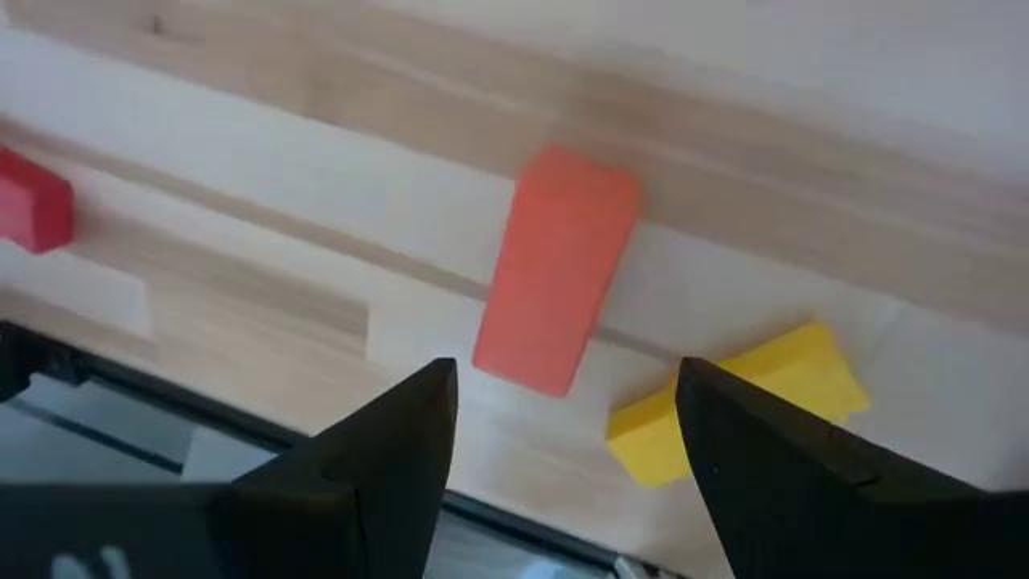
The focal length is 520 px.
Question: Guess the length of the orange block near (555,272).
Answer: 66 mm

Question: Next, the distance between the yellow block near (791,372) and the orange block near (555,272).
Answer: 80 mm

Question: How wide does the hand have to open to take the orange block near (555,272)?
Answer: 29 mm

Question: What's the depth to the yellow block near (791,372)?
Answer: 155 mm

